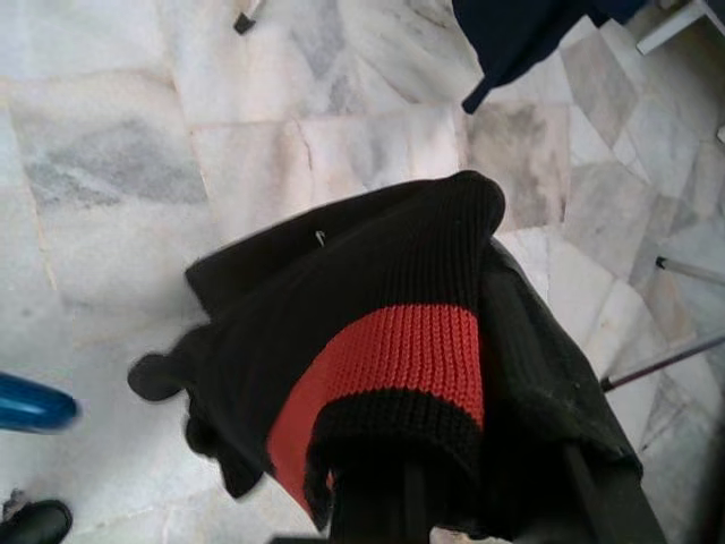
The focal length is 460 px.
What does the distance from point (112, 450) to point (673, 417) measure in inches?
48.53

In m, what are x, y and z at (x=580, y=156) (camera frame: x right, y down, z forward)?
(0.559, -0.290, 1.185)

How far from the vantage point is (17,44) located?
732 mm

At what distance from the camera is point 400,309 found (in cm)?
6.5

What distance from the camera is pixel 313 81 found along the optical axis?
926 mm

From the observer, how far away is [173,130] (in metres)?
0.799

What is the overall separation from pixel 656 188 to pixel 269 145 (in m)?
1.078

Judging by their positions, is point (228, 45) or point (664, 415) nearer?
point (228, 45)

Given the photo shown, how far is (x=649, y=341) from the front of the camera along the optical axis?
3.798ft

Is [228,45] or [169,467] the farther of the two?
[228,45]

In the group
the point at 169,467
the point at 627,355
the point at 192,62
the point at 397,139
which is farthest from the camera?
the point at 627,355

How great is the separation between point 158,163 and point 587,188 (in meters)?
1.000

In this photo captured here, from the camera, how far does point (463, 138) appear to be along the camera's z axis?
104.7cm

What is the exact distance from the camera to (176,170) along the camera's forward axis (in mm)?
788

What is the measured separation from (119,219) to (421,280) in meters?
0.787

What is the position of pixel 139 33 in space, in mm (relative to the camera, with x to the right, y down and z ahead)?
(-396, -417, 808)

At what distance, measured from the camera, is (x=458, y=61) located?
1085mm
